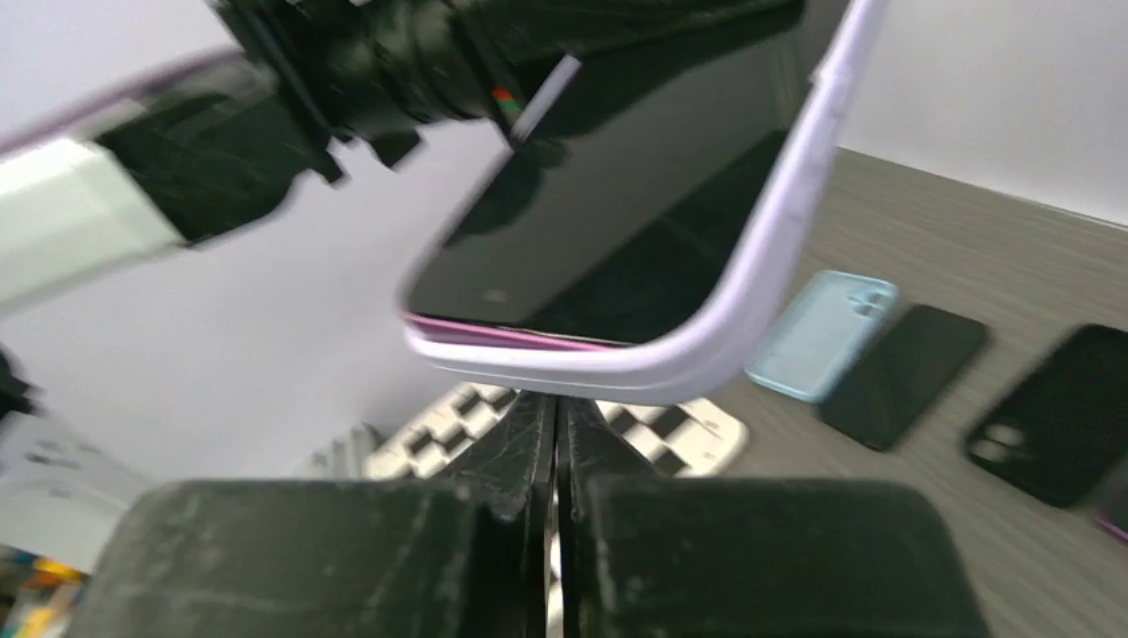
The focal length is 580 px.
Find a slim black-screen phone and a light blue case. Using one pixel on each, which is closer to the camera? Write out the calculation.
Slim black-screen phone: pixel (894, 382), depth ≈ 47.8 cm
Light blue case: pixel (824, 328), depth ≈ 55.0 cm
Compare the depths: 47.8 < 55.0
Closer: slim black-screen phone
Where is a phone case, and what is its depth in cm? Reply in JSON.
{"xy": [1047, 441], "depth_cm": 39.6}
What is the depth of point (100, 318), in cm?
59.2
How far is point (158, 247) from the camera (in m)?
0.249
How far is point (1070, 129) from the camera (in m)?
0.498
